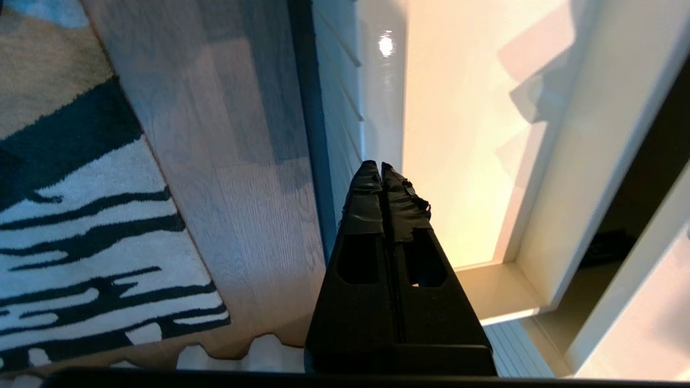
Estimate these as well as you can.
The distance from the camera to the spot at column 471, row 223 comes out to 0.361 m.
The 3D distance between the spot at column 616, row 297 and the spot at column 471, row 223 comes to 0.132 m.
Relative to the camera, the spot at column 616, row 297 sits at a depth of 0.271 m.
As the crow flies, the spot at column 153, row 41 to the spot at column 54, row 144 is 0.221 m.
A string stretched from the spot at column 180, row 109 to the spot at column 567, row 64 would measure 0.487 m.
Of the spot at column 180, row 109 and the spot at column 490, row 204, the more distant from the viewpoint is the spot at column 180, row 109.
Measured from the camera, the spot at column 54, row 144 is 0.504 m away.
